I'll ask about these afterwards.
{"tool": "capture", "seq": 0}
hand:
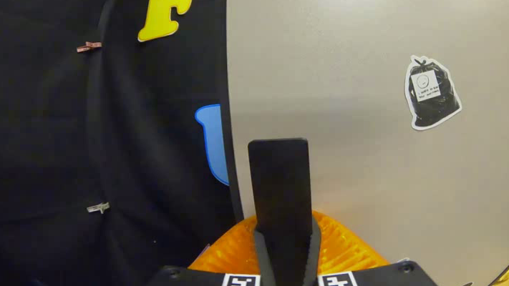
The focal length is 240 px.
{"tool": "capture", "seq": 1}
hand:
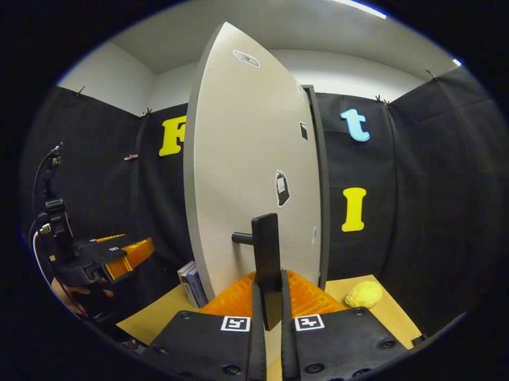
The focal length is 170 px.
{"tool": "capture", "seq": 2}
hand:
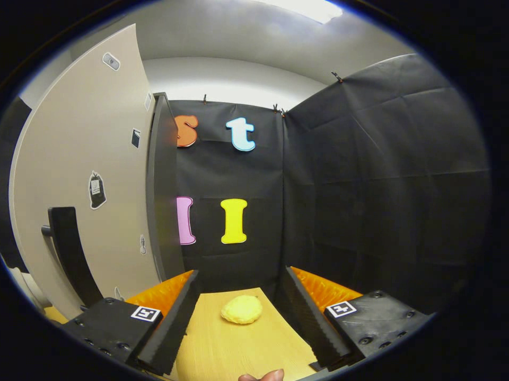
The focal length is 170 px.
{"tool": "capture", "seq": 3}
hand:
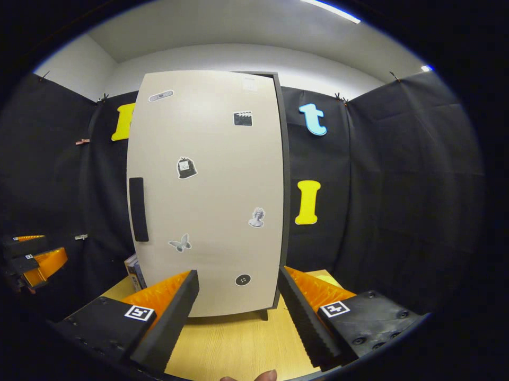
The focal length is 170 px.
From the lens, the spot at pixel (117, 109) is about 60.9 centimeters away.
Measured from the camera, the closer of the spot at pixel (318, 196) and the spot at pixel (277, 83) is the spot at pixel (277, 83).
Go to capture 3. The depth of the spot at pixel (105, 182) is 59.9 centimeters.
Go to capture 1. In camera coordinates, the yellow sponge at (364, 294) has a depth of 48.5 centimeters.
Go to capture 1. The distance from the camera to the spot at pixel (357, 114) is 90.7 centimeters.
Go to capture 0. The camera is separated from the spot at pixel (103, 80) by 60.3 centimeters.
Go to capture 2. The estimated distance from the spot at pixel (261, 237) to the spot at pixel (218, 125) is 89.1 centimeters.
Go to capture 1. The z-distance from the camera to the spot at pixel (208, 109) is 13.9 centimeters.
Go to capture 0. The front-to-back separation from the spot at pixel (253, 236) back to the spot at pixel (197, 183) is 52.3 centimeters.
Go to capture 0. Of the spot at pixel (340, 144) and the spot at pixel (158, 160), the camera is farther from the spot at pixel (158, 160).
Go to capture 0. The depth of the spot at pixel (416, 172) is 13.9 centimeters.
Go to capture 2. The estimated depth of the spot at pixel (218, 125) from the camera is 101.4 centimeters.
